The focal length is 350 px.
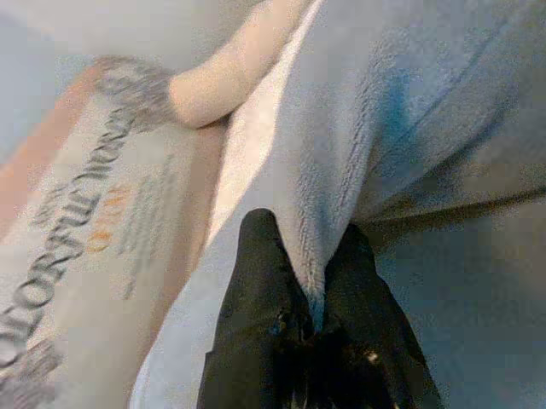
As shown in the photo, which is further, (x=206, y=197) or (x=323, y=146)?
(x=206, y=197)

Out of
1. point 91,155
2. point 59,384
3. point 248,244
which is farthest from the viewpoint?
point 91,155

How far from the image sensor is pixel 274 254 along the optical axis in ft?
0.219

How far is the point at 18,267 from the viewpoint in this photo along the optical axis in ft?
2.115

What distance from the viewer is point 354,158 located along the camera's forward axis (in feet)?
0.233

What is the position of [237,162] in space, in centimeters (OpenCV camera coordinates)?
(-9.0, -10.3, 87.7)

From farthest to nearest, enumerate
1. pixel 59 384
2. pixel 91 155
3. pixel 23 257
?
pixel 91 155, pixel 23 257, pixel 59 384

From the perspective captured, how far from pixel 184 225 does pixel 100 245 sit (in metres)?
0.184

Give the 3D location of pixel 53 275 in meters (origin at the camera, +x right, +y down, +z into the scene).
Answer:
(-0.411, 0.136, 0.648)

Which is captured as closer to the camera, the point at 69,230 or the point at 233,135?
the point at 69,230

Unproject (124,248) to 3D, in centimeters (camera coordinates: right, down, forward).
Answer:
(-31.0, 9.4, 72.2)

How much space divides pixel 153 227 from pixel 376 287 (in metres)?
0.770

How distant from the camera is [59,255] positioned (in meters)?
0.675

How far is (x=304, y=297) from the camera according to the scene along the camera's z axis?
64 millimetres

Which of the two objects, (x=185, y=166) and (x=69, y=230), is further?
(x=185, y=166)

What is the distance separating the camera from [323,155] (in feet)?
0.236

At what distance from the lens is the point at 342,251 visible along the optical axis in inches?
2.71

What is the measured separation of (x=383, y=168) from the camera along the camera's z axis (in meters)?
0.077

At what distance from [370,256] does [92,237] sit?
761 millimetres

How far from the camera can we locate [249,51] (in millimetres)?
941

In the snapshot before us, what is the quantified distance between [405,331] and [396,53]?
0.184 feet

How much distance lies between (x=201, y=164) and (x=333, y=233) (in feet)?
3.002

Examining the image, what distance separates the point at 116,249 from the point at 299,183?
729mm
